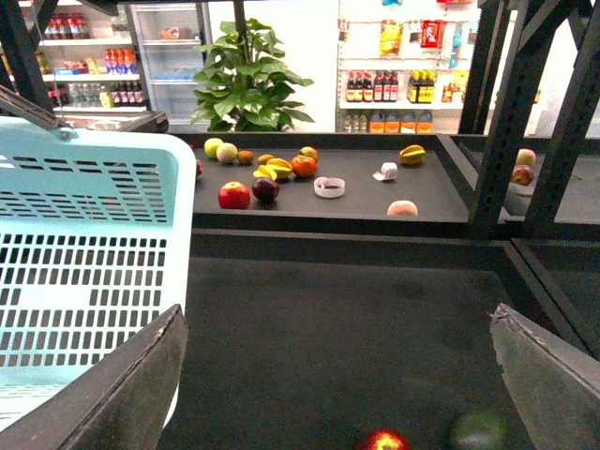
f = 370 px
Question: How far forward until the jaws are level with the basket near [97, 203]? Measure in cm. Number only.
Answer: 30.8

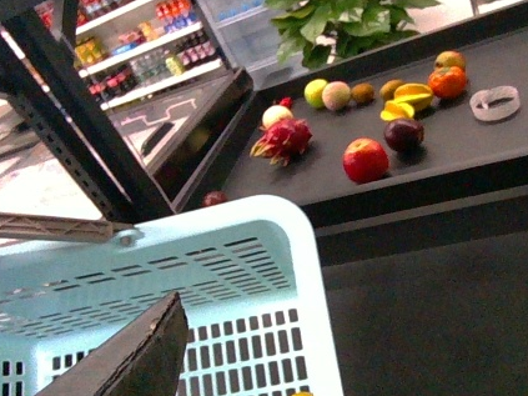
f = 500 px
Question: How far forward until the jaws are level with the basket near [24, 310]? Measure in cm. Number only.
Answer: 24.4

